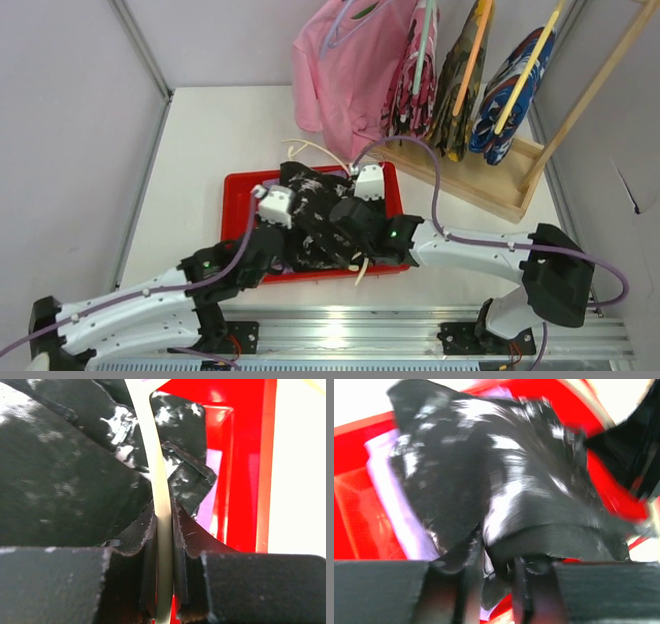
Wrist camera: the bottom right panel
find the forward offset of the pale lavender cloth trousers located at (x=397, y=517) from the fingertips along the approach axis
A: 52 millimeters
B: 111 millimeters
A

The gripper needs to line up with the pale lavender cloth trousers located at (x=397, y=517); what side-to-side move does that take?
A: 120 millimeters left
B: 120 millimeters right
A

